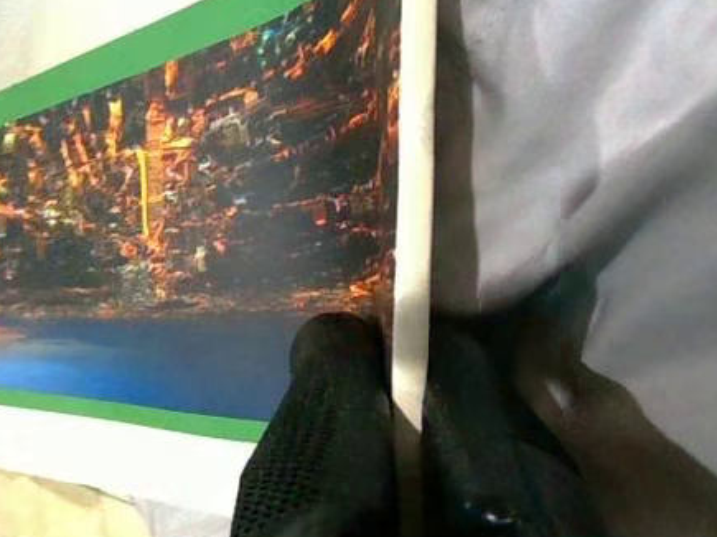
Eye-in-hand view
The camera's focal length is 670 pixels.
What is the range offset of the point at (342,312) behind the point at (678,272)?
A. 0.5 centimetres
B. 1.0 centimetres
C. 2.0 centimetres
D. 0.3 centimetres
C. 2.0 centimetres
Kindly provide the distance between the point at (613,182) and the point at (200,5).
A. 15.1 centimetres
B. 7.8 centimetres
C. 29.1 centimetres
B. 7.8 centimetres
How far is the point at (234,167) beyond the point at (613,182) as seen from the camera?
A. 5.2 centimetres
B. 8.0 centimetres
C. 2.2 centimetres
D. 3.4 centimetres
D. 3.4 centimetres
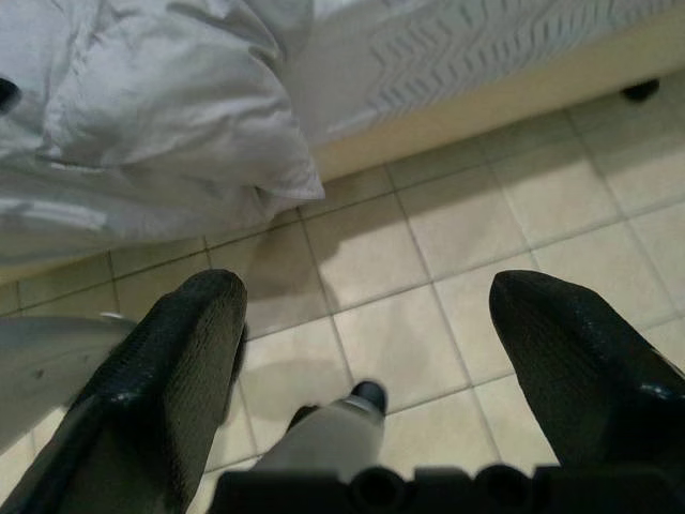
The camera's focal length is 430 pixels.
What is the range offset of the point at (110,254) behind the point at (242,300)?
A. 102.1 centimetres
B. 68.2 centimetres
B. 68.2 centimetres
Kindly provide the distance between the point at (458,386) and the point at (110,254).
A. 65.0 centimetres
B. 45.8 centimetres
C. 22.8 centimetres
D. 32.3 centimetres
A. 65.0 centimetres
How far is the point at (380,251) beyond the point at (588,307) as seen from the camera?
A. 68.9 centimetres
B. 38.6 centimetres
A. 68.9 centimetres
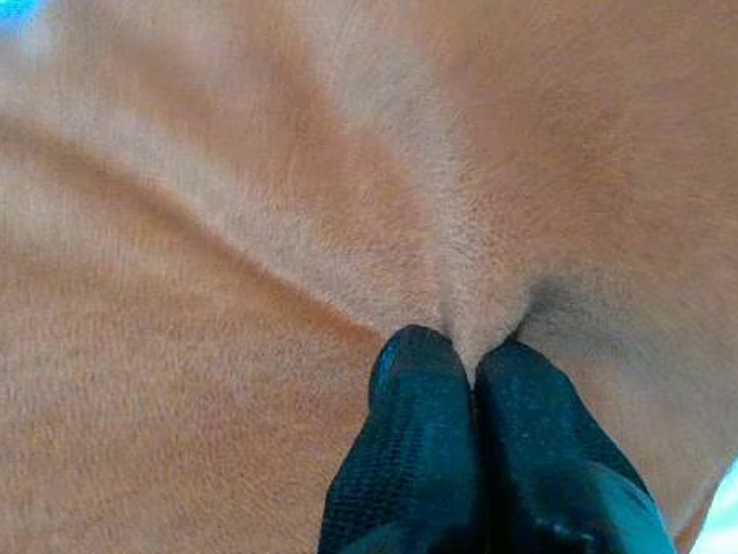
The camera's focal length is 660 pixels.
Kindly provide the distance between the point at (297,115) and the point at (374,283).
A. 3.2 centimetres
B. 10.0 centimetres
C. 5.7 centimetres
A. 3.2 centimetres
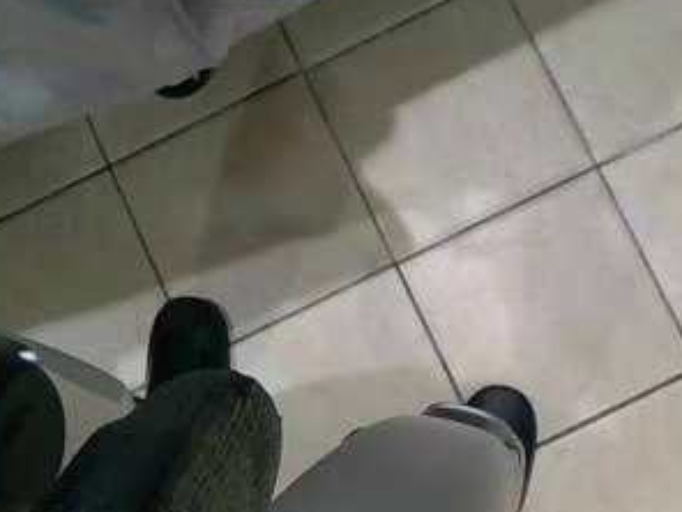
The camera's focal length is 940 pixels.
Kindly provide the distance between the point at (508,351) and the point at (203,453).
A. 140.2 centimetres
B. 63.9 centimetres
B. 63.9 centimetres
